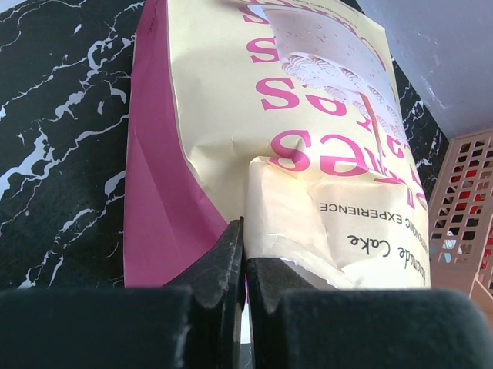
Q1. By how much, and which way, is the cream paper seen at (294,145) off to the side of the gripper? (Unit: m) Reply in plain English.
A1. I need to move sideways to line up with the cream paper seen at (294,145), and the move is 0.020 m right.

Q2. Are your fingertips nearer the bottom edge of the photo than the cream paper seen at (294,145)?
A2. Yes.

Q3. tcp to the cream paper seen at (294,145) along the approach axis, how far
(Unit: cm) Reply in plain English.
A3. The remaining forward travel before the fingers are even with the cream paper seen at (294,145) is 1.9 cm.

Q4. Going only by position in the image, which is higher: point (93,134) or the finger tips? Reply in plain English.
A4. In the image, point (93,134) appears higher than the finger tips.

